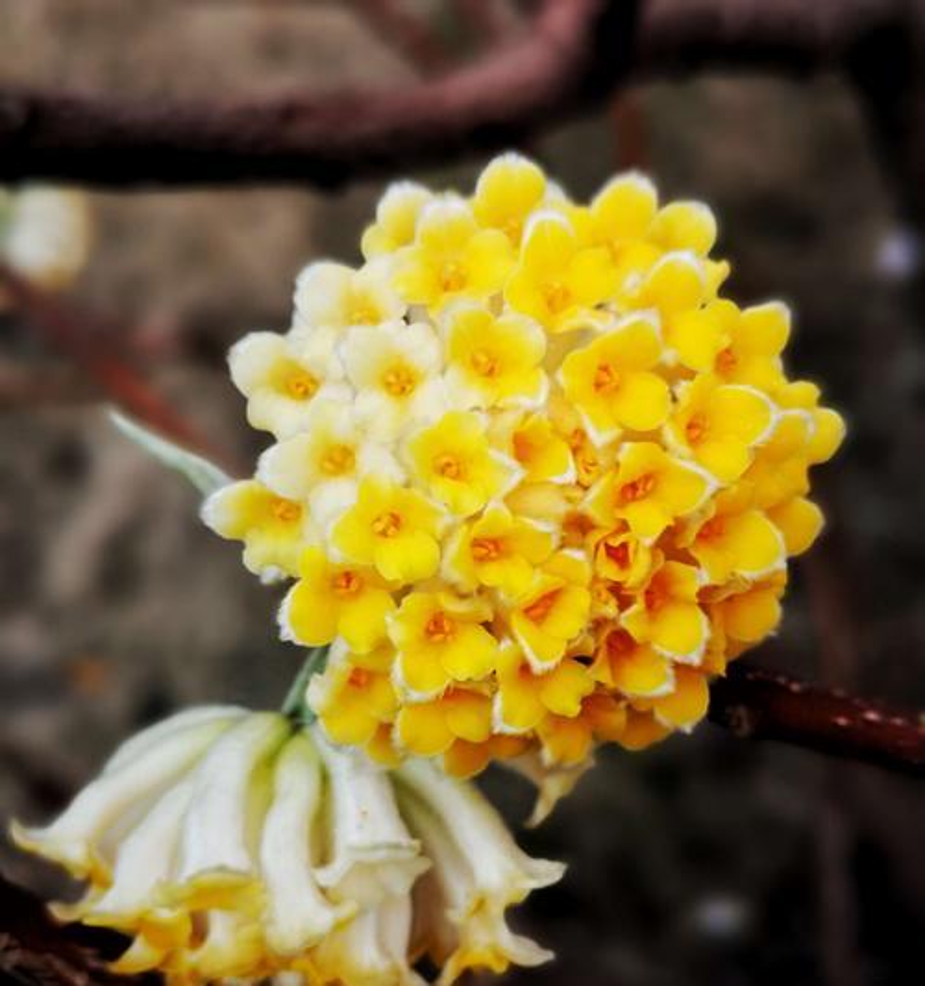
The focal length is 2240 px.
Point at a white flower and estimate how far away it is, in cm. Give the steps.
Pixel: (287, 859)
Edge pixels: (13, 825), (557, 877)
Apparent span = sqrt((557 - 13)^2 + (877 - 825)^2) = 546 px
Actual span: about 4.4 cm
Depth = focal length * actual span / apparent span = 2240 * 4.4 / 546 = 18.1 cm
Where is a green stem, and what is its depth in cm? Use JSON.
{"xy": [300, 687], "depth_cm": 18.8}
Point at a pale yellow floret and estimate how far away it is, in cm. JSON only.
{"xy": [618, 382], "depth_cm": 16.9}
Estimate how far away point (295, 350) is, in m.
0.176
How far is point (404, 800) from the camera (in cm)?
18.5
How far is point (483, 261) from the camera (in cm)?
17.4
